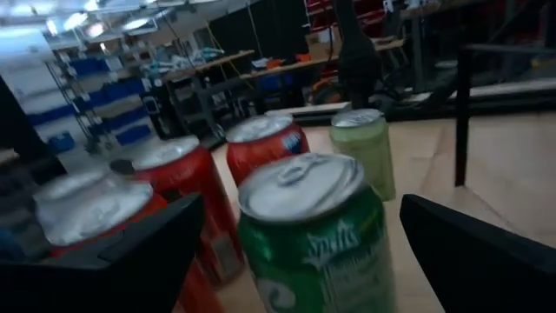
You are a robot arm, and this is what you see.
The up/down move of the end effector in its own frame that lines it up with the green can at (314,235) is 0.006 m down.
